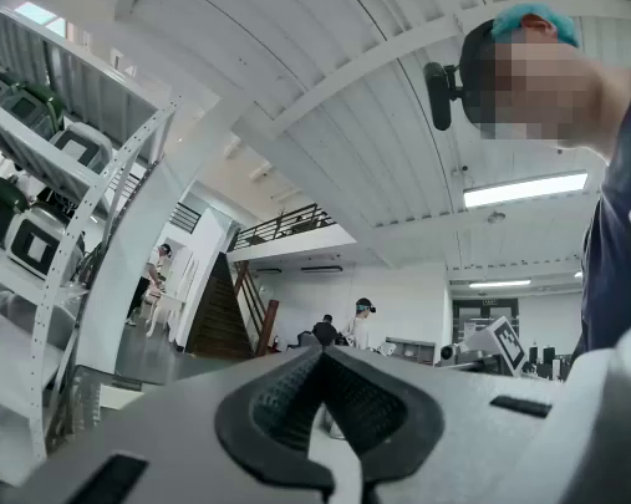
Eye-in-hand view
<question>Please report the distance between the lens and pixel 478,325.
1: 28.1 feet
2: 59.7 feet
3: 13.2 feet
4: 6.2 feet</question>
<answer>3</answer>
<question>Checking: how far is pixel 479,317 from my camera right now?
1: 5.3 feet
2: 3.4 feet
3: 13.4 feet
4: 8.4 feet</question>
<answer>3</answer>
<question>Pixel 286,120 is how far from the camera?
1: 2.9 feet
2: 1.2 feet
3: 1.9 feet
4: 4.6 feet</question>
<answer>4</answer>
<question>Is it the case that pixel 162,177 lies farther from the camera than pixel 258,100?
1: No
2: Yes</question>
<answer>1</answer>
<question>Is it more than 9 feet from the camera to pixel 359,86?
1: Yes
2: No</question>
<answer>2</answer>
